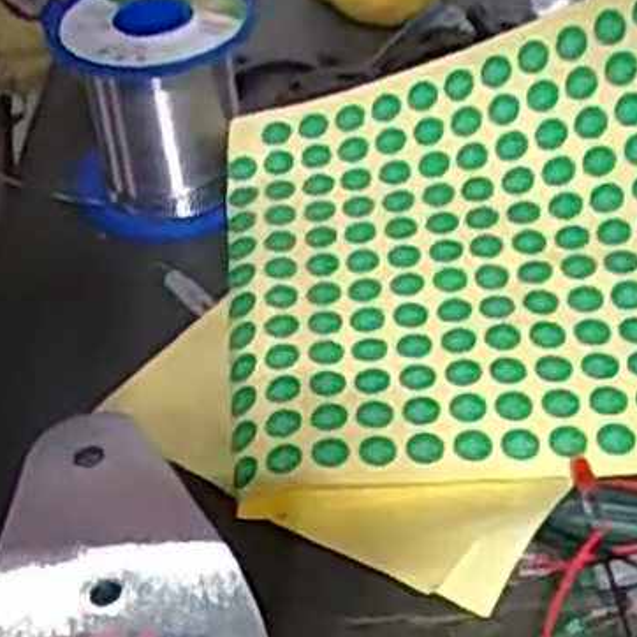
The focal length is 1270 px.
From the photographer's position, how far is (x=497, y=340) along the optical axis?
0.347m

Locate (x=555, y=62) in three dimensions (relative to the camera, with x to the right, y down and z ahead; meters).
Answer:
(0.071, -0.077, 0.394)

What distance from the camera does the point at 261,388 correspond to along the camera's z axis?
1.134 ft

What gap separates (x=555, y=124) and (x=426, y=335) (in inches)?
3.32

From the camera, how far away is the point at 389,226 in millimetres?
386

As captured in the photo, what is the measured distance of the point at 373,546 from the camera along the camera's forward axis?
30.8 centimetres

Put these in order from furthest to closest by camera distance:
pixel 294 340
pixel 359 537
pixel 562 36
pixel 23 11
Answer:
pixel 23 11 > pixel 562 36 > pixel 294 340 > pixel 359 537

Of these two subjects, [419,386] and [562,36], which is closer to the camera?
[419,386]

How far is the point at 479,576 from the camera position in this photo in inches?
11.84

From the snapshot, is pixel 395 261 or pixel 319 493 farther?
pixel 395 261

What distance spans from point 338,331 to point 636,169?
0.102 meters

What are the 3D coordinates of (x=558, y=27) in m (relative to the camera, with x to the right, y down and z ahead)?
(0.073, -0.088, 0.396)

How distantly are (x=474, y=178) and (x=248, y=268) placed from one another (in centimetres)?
7.3

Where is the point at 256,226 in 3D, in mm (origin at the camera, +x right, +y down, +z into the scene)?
(-19, -28, 397)

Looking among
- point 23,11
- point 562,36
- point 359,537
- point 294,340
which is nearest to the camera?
point 359,537

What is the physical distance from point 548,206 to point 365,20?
0.178 metres

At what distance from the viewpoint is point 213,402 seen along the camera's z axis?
371mm

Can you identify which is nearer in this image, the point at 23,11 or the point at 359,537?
the point at 359,537

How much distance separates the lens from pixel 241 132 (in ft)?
1.399

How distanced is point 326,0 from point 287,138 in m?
0.143

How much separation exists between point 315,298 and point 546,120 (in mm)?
91

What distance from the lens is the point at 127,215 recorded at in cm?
44.0

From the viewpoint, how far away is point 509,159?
0.392 m
